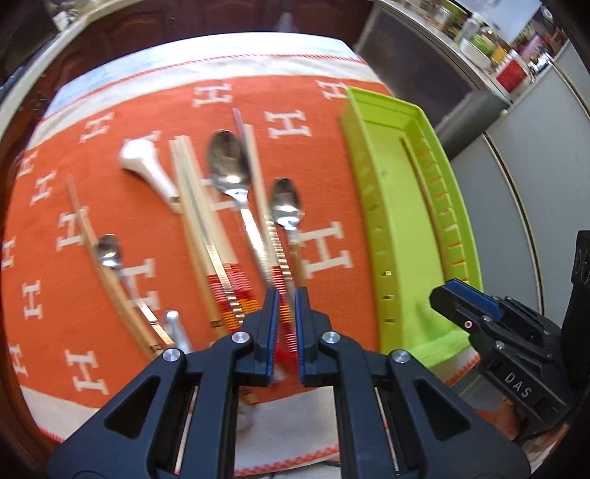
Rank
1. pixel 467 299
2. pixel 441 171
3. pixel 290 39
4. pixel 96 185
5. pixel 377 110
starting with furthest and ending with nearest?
pixel 290 39
pixel 377 110
pixel 441 171
pixel 96 185
pixel 467 299

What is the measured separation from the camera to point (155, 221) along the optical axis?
7.22 inches

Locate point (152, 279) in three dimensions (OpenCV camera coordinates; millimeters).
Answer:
(-118, 41, 168)

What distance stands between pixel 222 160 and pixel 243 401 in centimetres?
21.1

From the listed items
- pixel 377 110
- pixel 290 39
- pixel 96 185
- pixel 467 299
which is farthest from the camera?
pixel 290 39

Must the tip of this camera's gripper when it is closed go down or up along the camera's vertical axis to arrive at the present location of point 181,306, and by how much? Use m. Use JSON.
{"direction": "down", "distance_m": 0.027}

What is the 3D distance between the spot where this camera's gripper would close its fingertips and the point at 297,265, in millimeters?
61

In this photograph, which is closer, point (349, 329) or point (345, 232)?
point (349, 329)

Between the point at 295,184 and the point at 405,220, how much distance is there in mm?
127

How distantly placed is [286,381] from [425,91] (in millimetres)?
813

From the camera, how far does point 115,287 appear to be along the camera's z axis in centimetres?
15.4

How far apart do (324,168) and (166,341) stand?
22.5cm

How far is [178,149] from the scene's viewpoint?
206 millimetres

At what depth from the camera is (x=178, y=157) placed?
0.20 metres

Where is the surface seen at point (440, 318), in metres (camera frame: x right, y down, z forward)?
(0.169, 0.097, 0.199)

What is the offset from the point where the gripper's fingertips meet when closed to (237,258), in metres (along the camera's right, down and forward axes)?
(-0.043, -0.012, 0.056)

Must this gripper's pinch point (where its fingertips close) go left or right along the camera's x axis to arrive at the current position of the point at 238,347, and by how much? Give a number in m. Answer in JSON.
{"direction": "left", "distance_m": 0.018}

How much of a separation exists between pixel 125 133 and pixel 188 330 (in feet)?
0.78

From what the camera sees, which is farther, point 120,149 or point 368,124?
point 368,124

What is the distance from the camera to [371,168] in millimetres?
197

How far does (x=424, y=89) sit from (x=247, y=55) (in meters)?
0.59

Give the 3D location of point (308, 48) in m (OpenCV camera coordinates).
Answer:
(0.037, -0.352, 0.330)

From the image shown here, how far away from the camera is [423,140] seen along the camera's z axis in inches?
9.74

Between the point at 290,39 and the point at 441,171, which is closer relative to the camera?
the point at 441,171

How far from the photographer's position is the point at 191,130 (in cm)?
22.1

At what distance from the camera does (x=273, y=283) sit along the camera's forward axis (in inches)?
7.14

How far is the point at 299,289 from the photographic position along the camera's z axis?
0.12m
